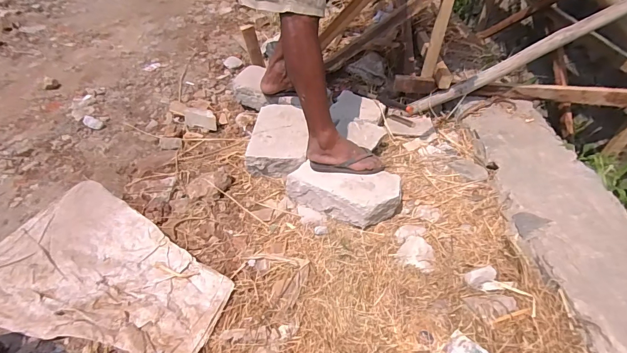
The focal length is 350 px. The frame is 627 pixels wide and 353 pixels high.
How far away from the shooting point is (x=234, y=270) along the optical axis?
0.920 meters

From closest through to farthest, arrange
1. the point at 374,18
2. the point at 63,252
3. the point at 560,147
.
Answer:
the point at 63,252 < the point at 560,147 < the point at 374,18

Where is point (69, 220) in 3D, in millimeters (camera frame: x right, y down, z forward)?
(-741, 134, 1057)

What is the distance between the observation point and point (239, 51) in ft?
6.768

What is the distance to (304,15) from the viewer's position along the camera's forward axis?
911 millimetres

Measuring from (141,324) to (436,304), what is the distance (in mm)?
673

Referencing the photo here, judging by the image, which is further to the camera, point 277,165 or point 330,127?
point 277,165

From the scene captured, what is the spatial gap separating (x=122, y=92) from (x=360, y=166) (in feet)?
4.367

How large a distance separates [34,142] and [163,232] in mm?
840

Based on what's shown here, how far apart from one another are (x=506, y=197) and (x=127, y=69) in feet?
6.424

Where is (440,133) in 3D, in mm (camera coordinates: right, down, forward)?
(519, -176, 1428)

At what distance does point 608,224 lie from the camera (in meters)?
1.007

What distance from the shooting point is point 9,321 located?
2.722 feet

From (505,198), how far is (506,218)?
0.274ft

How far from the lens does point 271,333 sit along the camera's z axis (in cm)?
76.3

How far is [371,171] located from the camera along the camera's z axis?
3.531 ft

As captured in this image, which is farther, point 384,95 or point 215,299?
point 384,95

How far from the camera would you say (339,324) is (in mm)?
768

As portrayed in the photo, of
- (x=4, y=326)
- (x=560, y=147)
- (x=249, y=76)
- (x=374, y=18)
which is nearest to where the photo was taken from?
(x=4, y=326)

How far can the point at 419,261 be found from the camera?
2.984 ft

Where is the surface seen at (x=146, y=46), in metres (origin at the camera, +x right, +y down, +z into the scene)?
(-1.071, -0.836, 2.241)

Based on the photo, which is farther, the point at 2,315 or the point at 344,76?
the point at 344,76

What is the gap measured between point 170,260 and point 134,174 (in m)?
0.470
